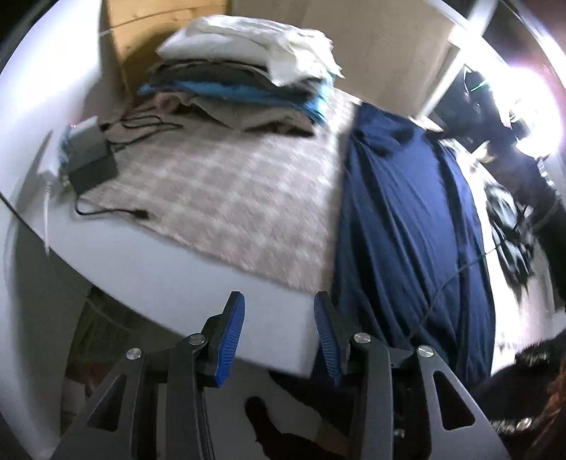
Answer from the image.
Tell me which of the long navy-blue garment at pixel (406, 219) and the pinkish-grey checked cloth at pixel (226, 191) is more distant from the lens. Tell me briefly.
The long navy-blue garment is deeper.
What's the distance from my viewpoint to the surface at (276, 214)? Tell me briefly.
That's 22.3cm.
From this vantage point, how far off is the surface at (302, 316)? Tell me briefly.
That's 17.9cm.
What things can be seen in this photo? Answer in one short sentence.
A stack of folded cloths, a long navy garment, a checked cloth on a pale table, a dark box with a cable, and black gripper fingers.
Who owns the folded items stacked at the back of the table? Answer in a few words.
Can't tell from the photo.
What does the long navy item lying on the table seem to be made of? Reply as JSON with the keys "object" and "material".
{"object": "long navy item", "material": "fabric"}
